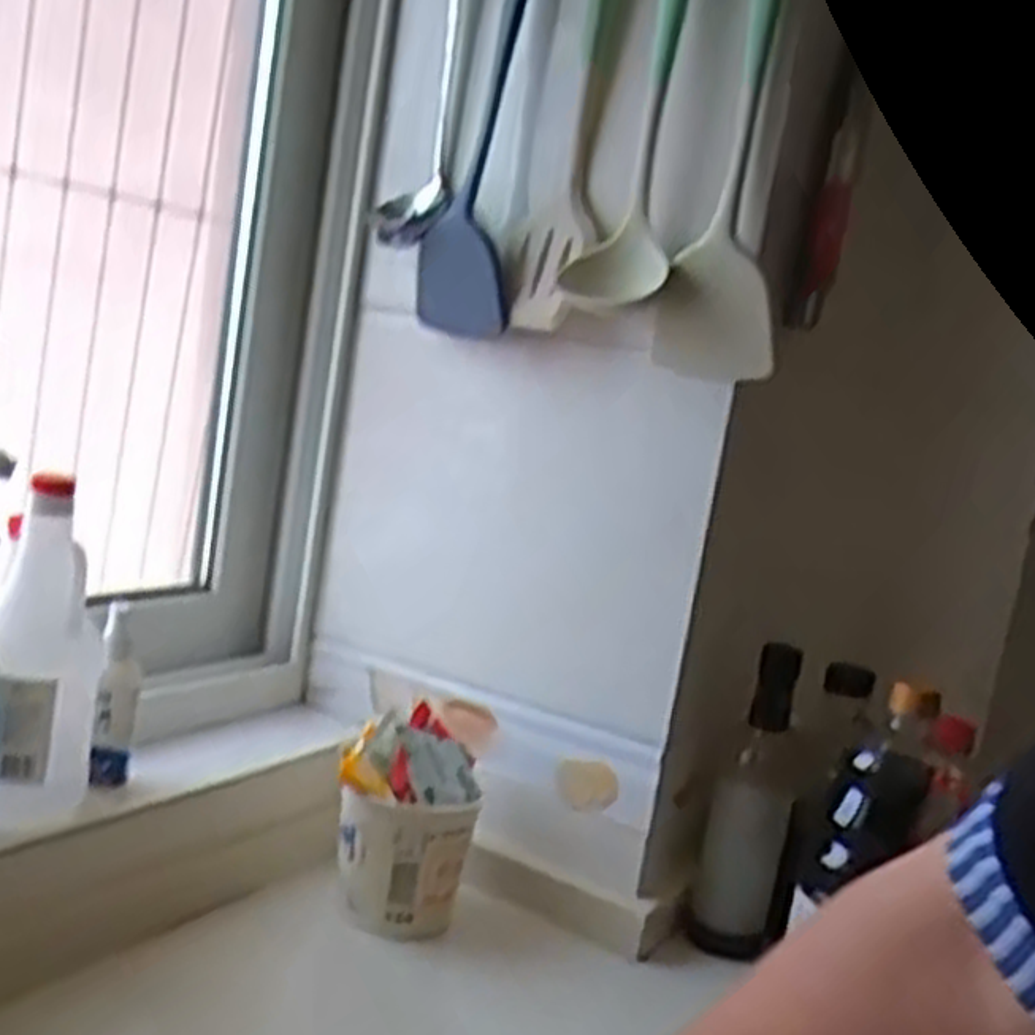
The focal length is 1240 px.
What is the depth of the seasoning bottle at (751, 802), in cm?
99.6
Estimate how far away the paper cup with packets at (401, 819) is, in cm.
95.6
